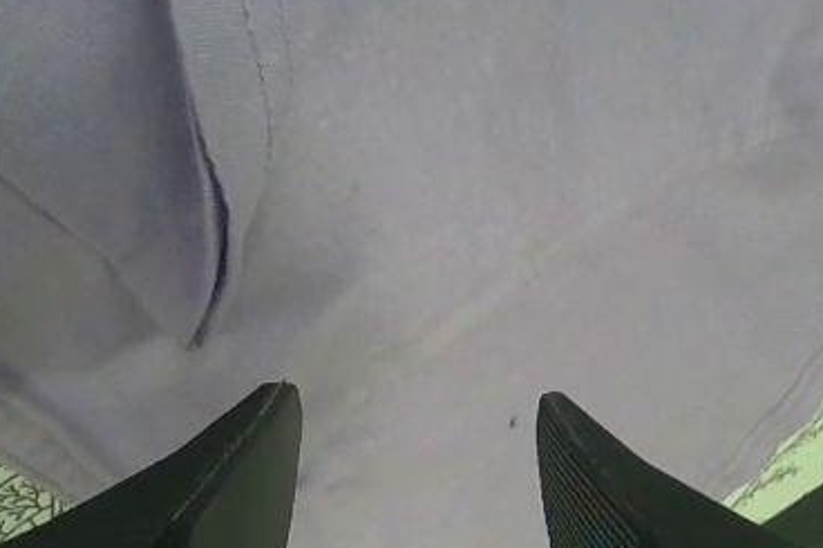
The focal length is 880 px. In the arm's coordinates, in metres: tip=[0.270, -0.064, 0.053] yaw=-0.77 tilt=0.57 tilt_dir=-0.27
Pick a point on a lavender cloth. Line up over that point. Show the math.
Lavender cloth: pixel (448, 88)
Going straight down, the gripper lands at: (315, 290)
Offset right in the picture ≈ 0.030 m
Offset up in the picture ≈ 0.037 m
Picture right, in the arm's axes = (cos(yaw), sin(yaw)) = (cos(-0.77), sin(-0.77)) = (0.718, -0.696)
Picture up, in the arm's axes = (-sin(yaw), cos(yaw)) = (0.696, 0.718)
Move = offset right · picture right + offset up · picture up = 0.030 · (0.718, -0.696) + 0.037 · (0.696, 0.718) = (0.047, 0.006) m
Target = tip + move = (0.270, -0.064) + (0.047, 0.006) = (0.317, -0.058) m
Length of the move = √(0.047² + 0.006²) = 0.047 m
Lined up already (within 0.02 m)? 0.047 ≥ 0.02, so no
